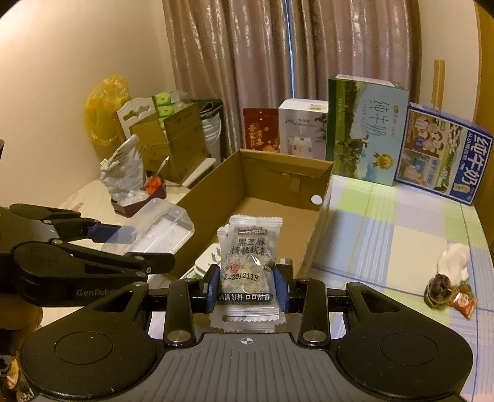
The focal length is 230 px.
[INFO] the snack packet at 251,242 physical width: 3.1 centimetres
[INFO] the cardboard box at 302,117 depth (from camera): 55.8 centimetres
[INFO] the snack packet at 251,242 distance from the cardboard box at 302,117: 51.2 centimetres
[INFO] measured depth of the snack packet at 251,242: 14.7 centimetres
